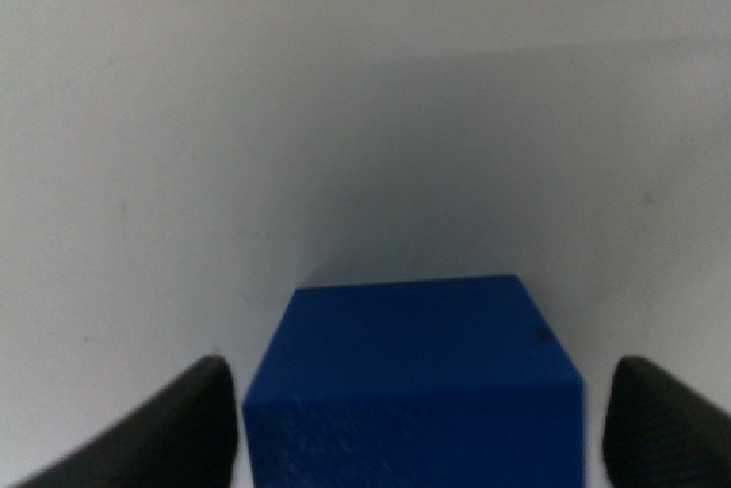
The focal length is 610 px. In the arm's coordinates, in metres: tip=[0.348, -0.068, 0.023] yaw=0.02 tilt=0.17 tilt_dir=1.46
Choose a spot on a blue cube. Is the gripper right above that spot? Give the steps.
Blue cube: pixel (414, 380)
Going straight down, the gripper lands at: (416, 412)
Offset right in the image ~ -0.001 m
Offset up in the image ~ 0.012 m
Image right, in the arm's axes = (cos(yaw), sin(yaw)) = (cos(0.02), sin(0.02)) = (1.000, 0.020)
Image up, in the arm's axes = (-sin(yaw), cos(yaw)) = (-0.020, 1.000)
Move = offset right * image right + offset up * image up = -0.001 * (1.000, 0.020) + 0.012 * (-0.020, 1.000) = (-0.001, 0.012) m
Goal = tip + move = (0.348, -0.068) + (-0.001, 0.012) = (0.347, -0.056) m
Length of the move = sqrt((-0.001)**2 + 0.012**2) = 0.012 m
Lined up (within 0.02 m)? 0.012 < 0.02, so yes
